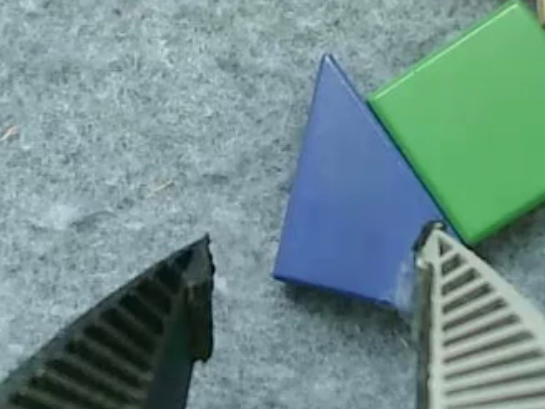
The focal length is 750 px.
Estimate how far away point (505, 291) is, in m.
0.103
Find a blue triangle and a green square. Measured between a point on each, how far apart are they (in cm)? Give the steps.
Blue triangle: at (359, 208), depth ≈ 14.4 cm
Green square: at (495, 122), depth ≈ 14.1 cm
Gap in the image plane ≈ 3.0 cm
Depth gap = 14.4 - 14.1 = 0.3 cm
Distance = √(gap in the image plane² + depth gap²) = √(3.0² + 0.3²) = 3.0 cm
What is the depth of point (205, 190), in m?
0.162
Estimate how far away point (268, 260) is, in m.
0.157
